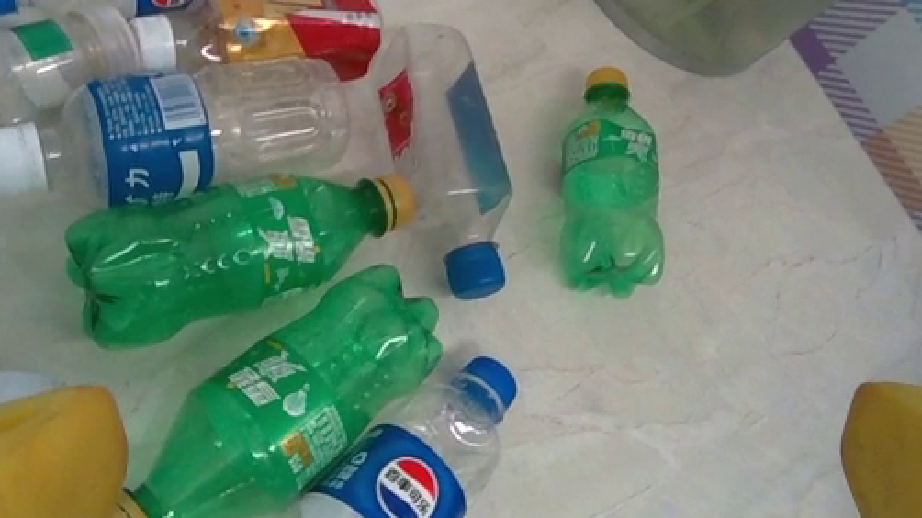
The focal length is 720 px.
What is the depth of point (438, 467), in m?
0.301
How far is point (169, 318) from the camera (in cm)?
30.2
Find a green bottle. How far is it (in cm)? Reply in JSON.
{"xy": [259, 430], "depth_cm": 27.5}
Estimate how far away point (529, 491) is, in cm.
37.0
